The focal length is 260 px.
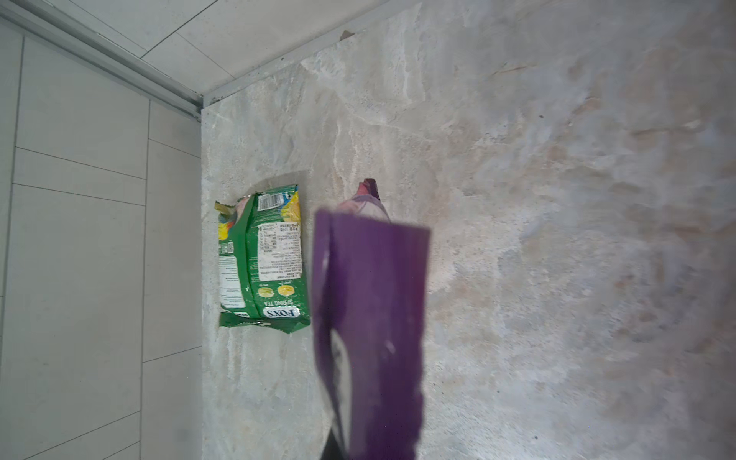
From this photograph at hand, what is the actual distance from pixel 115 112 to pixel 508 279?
493mm

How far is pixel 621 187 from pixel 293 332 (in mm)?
325

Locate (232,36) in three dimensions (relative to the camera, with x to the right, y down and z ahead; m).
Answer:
(-0.166, -0.261, 0.344)

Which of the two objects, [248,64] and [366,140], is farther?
[248,64]

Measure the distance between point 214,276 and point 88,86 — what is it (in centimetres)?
26.1

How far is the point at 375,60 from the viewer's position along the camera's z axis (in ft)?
0.92

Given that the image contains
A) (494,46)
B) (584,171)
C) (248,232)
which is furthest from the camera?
(248,232)

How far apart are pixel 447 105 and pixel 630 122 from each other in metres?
0.13

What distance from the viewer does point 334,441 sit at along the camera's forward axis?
64 millimetres

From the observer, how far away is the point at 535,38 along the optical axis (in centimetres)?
21.6

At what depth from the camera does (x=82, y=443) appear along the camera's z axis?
289mm

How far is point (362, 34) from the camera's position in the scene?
11.38 inches

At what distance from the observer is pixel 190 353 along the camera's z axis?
0.40 metres

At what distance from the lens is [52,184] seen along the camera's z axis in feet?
0.93

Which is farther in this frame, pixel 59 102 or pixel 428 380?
pixel 59 102

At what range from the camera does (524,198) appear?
0.21 m

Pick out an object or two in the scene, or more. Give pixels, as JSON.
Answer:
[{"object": "purple packet", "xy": [370, 318]}]

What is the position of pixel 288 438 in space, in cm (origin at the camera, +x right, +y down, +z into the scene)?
(-7.8, 21.3, 30.0)
